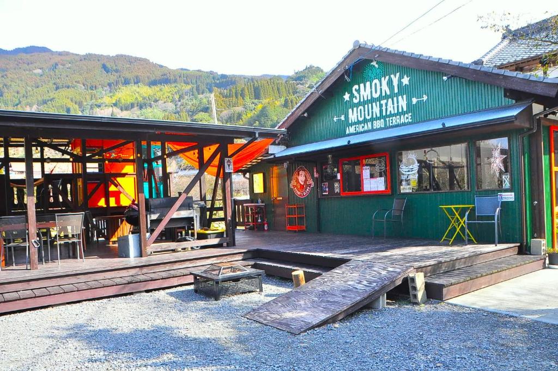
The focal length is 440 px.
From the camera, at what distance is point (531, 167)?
693 cm

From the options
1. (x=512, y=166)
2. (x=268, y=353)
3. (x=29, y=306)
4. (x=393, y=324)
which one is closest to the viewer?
(x=268, y=353)

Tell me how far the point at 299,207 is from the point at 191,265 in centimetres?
459

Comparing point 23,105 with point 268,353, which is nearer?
point 268,353

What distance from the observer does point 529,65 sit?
31.7ft

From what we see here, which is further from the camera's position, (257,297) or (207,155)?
(207,155)

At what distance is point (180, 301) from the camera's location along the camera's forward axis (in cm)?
575

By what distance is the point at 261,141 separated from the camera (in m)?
9.91

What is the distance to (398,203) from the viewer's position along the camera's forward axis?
8383mm

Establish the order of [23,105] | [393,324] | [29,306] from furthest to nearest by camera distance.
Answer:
[23,105] > [29,306] > [393,324]

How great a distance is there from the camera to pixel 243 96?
53438mm

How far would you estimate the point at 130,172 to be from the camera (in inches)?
470

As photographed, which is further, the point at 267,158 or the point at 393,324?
the point at 267,158

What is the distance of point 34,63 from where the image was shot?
79.4 meters

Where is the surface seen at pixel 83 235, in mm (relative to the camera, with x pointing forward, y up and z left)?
(8719, -979, 3847)

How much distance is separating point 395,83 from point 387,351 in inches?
252

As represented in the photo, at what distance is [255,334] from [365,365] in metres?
1.23

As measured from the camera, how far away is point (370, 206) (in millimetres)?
9250

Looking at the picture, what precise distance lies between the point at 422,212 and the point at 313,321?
4.63 metres

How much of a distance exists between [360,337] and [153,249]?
4.15 m

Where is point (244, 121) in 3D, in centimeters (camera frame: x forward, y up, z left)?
(4231, 605, 330)

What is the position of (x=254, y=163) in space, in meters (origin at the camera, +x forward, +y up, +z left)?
(12.77, 0.62, 0.71)

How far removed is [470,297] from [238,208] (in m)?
9.55
